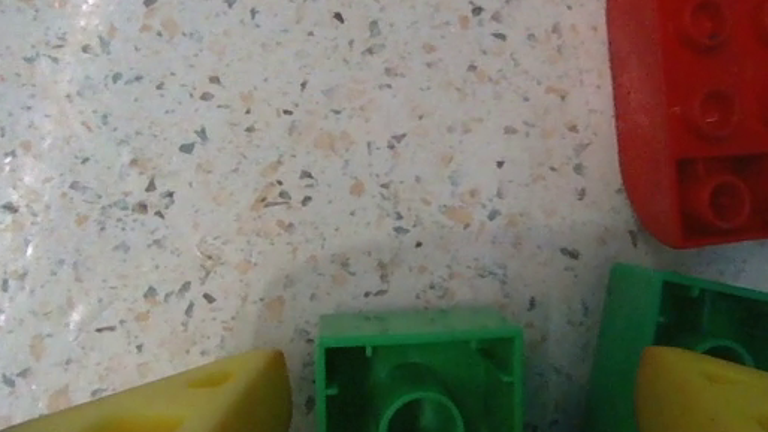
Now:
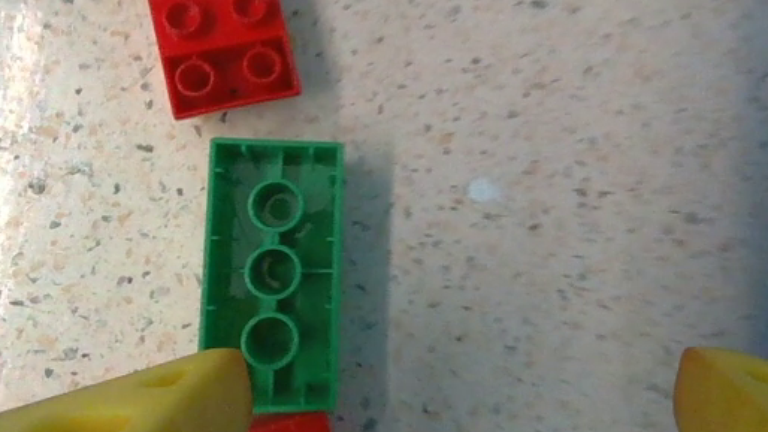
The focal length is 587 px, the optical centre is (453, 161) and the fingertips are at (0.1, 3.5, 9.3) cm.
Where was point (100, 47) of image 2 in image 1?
[532, 106]
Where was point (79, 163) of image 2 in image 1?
[492, 264]
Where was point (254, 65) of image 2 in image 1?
out of view
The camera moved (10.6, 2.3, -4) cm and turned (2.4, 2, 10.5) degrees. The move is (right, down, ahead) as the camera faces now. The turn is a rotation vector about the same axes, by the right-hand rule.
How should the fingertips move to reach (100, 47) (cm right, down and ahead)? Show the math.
Same point in image 1: (532, 106)
Lens distortion: small
With the camera's turn undone = (532, 106) rotated by (-2.4, -2, -10.5) degrees = (502, 119)
Shift in x = 502 - 100 = 402 px
Pixels from centre = 502 - 453 = 49 px
Depth = (focal length × move right - pixels from centre × move ahead) / shift = (587 × 10.6 - 49 × (-4)) / 402 = (6222.2 - (-196)) / 402 = 6418.2 / 402 = 16.0 cm
Right of the camera = (x - centre x) × depth / focal length = (100 - 453) × 16.0 / 587 = -9.6 cm
Down from the camera = (y - centre y) × depth / focal length = (47 - 161) × 16.0 / 587 = -3.1 cm
From the fingertips = (right, down, depth) - fingertips = (-9.6, -3.1, 16.0) - (0.1, 3.5, 9.3) = (-9.7, -6.6, 6.7) cm
If I closed now, would that point be between the fingertips? no
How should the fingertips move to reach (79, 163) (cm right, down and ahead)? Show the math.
Same point in image 1: (492, 264)
Lens distortion: small
With the camera's turn undone = (492, 264) rotated by (-2.4, -2, -10.5) degrees = (492, 282)
Shift in x = 492 - 79 = 413 px
Pixels from centre = 492 - 453 = 39 px
Depth = (focal length × move right - pixels from centre × move ahead) / shift = (587 × 10.6 - 39 × (-4)) / 413 = (6222.2 - (-156)) / 413 = 6378.2 / 413 = 15.4 cm
Right of the camera = (x - centre x) × depth / focal length = (79 - 453) × 15.4 / 587 = -9.8 cm
Down from the camera = (y - centre y) × depth / focal length = (163 - 161) × 15.4 / 587 = 0.1 cm
From the fingertips = (right, down, depth) - fingertips = (-9.8, 0.1, 15.4) - (0.1, 3.5, 9.3) = (-9.9, -3.4, 6.1) cm
If I closed now, would that point be between the fingertips? no
